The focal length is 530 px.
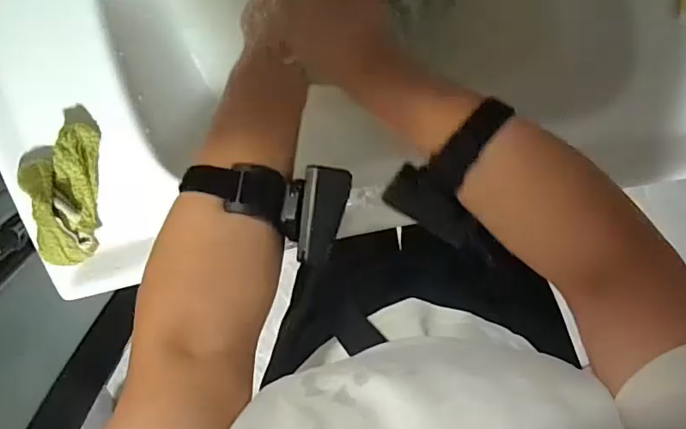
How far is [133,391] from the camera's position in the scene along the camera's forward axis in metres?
0.294

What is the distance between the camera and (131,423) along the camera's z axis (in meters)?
0.276

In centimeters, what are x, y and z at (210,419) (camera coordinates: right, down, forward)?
(-7.7, 11.6, 28.1)

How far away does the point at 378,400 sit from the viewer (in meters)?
0.276

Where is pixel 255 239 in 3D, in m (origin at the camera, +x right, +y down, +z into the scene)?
(-0.058, 0.016, 0.352)

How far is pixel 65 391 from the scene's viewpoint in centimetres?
85.4

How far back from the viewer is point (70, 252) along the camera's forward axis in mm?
493

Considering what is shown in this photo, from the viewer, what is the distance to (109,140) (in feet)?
1.658

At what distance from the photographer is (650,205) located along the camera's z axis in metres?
1.385

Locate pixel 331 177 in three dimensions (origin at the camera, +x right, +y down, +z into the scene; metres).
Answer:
(-0.008, -0.026, 0.379)

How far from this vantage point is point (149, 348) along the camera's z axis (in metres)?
0.312

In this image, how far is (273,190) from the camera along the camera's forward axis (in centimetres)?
37.1
